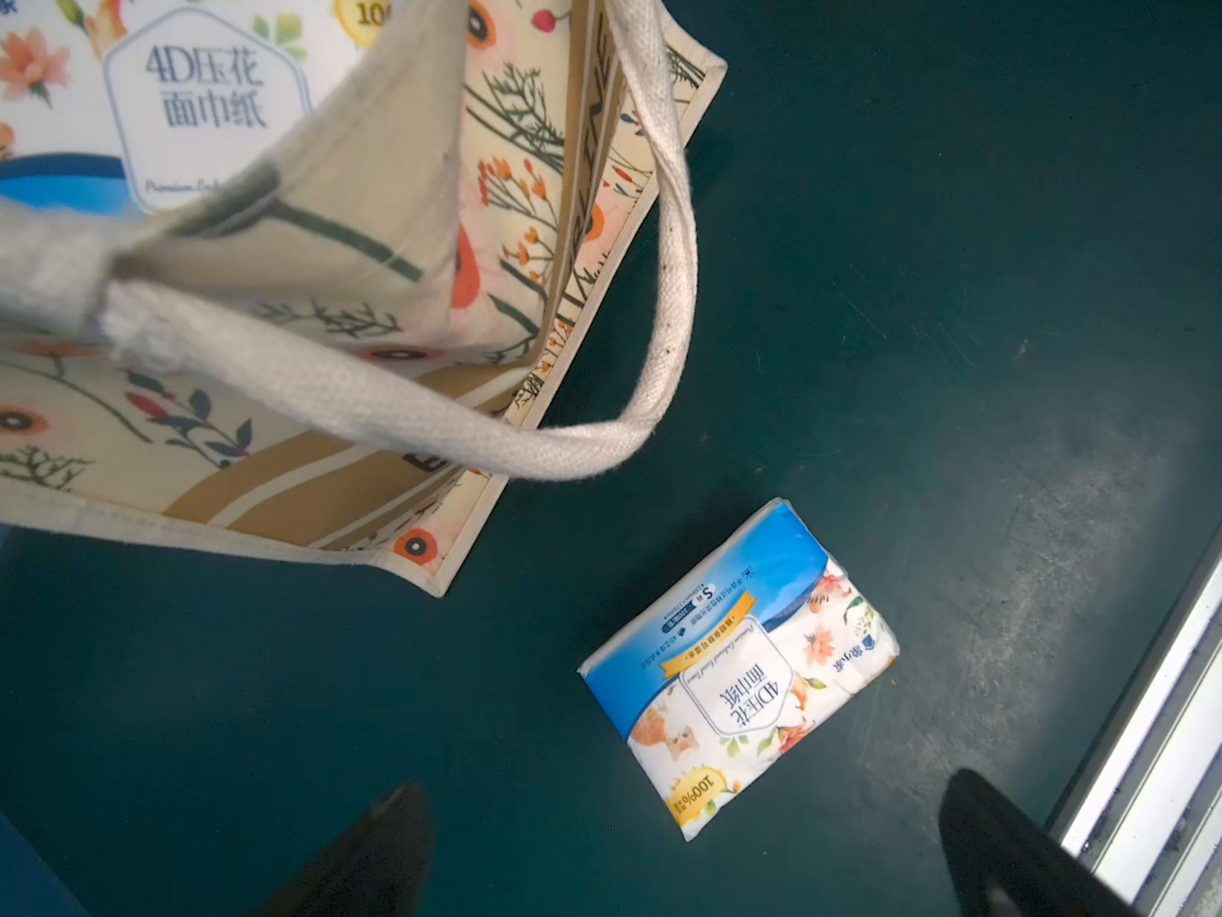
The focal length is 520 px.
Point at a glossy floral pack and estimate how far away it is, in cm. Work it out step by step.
Location: (759, 645)
Endpoints: (634, 753), (844, 572)
Size in pixels = √((844 - 634)² + (753 - 572)²) = 277 px
True size ≈ 12.4 cm
Distance from the camera = focal length × true size / size in pixels = 520 × 12.4 / 277 = 23.3 cm
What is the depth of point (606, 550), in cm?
32.2
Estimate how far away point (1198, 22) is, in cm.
30.3
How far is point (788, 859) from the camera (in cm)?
28.6
